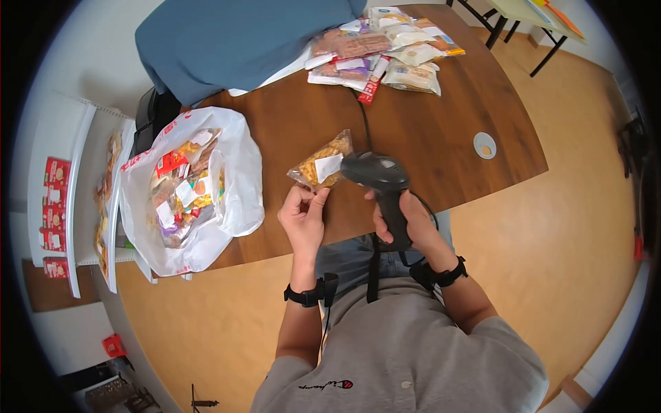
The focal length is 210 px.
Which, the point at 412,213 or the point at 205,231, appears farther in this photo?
the point at 205,231

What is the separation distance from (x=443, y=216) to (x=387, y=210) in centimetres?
29.4

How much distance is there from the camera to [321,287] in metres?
0.387

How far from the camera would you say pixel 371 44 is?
310 mm

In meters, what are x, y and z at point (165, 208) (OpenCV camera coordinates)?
(-0.402, 0.010, 0.387)

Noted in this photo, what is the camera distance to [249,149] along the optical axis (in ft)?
1.221

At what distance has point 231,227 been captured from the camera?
1.124ft

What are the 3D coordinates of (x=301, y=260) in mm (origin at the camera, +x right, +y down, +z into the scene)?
(-54, 94, 346)

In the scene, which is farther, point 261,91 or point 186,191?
point 261,91

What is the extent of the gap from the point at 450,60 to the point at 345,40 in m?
0.265

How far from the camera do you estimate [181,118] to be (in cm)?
33.8

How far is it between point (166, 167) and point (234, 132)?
23.2 cm

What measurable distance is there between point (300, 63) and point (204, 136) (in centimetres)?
28.6

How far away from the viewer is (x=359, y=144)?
0.394m

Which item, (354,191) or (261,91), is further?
(261,91)

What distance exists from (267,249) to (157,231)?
1.242ft

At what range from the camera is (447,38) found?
13.24 inches

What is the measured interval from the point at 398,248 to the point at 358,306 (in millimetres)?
181

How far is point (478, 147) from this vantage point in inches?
13.71

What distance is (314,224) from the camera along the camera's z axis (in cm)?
33.6

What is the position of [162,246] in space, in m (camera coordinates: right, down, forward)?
(-0.491, 0.119, 0.447)
